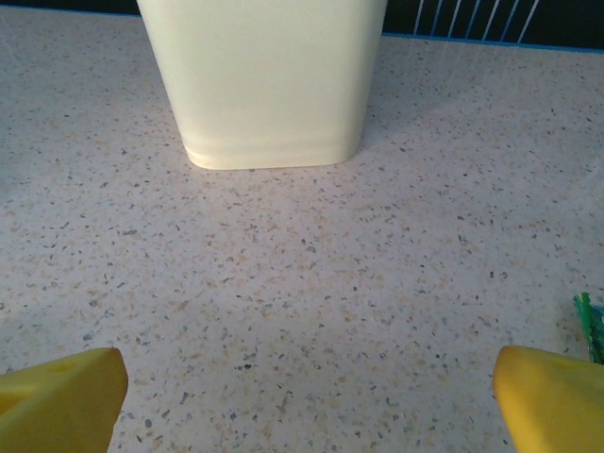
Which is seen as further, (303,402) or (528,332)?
(528,332)

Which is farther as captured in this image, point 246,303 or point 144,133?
point 144,133

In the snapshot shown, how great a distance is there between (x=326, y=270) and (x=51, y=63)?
1.058 feet

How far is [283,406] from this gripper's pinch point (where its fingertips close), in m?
0.067

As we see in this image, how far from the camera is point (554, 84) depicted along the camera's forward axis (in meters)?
0.317

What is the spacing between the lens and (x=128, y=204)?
218 millimetres

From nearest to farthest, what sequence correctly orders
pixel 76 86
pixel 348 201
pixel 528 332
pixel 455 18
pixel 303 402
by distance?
pixel 303 402, pixel 528 332, pixel 348 201, pixel 76 86, pixel 455 18

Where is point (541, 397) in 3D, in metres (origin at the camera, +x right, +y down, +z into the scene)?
(0.050, 0.035, 0.076)

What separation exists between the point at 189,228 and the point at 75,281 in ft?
0.203

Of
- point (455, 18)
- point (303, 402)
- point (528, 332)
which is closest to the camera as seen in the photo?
point (303, 402)

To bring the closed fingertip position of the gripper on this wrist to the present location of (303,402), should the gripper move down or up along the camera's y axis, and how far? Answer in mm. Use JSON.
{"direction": "down", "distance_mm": 35}

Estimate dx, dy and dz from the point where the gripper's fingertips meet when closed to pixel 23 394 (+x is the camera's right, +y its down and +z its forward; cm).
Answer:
(-5.4, -0.3, -2.4)

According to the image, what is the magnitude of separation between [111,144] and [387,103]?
20.7 cm

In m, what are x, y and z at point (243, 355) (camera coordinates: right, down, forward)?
(-0.026, 0.055, 0.162)

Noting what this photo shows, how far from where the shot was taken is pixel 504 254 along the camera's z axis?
19.9cm

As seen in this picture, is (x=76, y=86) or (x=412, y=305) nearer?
(x=412, y=305)

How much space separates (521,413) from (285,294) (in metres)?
0.115

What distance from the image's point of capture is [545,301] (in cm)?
18.1

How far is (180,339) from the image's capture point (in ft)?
0.545

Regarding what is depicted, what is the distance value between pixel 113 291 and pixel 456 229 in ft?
0.608

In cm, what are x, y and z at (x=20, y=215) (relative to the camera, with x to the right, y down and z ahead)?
(-16.4, -0.8, 21.1)

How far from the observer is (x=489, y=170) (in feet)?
0.798

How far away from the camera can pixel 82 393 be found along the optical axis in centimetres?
7.8

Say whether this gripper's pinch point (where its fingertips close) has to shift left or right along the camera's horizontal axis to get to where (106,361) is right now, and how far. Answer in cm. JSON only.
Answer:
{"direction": "left", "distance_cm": 4.8}

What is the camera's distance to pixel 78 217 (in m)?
0.211

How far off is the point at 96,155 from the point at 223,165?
0.293 ft

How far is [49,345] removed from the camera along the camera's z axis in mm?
163
